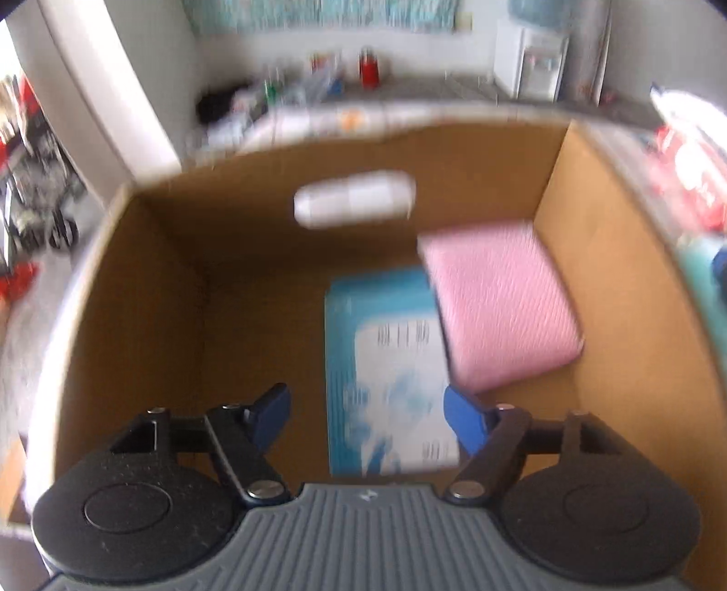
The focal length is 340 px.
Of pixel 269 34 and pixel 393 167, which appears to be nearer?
pixel 393 167

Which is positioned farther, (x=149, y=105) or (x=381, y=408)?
(x=149, y=105)

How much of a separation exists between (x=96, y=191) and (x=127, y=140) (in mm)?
244

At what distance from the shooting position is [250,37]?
1.243m

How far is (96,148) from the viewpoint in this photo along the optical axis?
0.989 meters

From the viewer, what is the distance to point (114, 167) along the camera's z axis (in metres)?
1.107

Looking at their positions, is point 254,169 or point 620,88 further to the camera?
point 620,88

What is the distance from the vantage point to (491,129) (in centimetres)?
20.8

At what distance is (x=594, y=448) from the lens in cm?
7.0

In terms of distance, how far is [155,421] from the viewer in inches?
3.18

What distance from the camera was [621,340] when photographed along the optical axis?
0.542ft

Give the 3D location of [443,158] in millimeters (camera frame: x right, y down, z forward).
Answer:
(56, -97, 226)

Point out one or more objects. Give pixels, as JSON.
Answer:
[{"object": "cardboard box", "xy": [149, 291]}]

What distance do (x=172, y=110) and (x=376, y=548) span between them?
155.3cm

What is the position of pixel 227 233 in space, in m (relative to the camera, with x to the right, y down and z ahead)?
(-0.108, -0.050, 0.258)

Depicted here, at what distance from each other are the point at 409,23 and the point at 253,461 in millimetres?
1794

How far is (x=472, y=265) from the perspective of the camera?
24.2 centimetres

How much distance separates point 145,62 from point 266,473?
1.471 m
